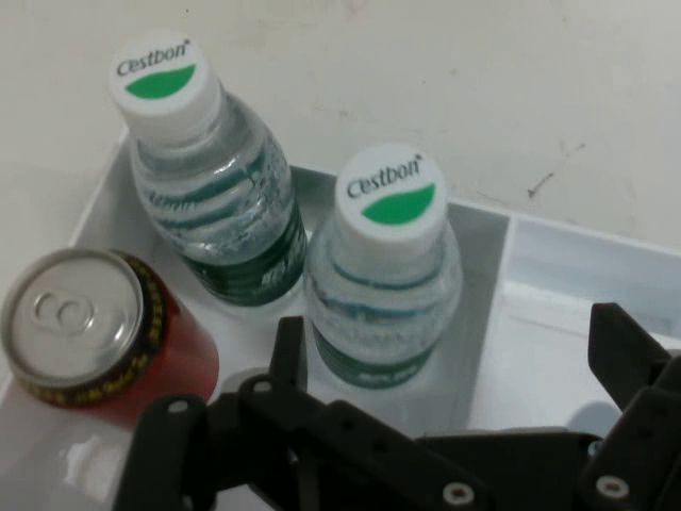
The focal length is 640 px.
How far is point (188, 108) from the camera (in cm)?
19.0
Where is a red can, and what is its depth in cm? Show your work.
Position in the image: (92, 331)
Opposite edges: (89, 411), (136, 258)
Apparent span = √((136 - 89)² + (411 - 258)²) = 160 px
Real span ≈ 5.9 cm
Distance from the camera = focal length · real span / apparent span = 640 · 5.9 / 160 = 23.6 cm
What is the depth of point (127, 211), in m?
0.332
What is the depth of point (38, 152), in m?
0.389
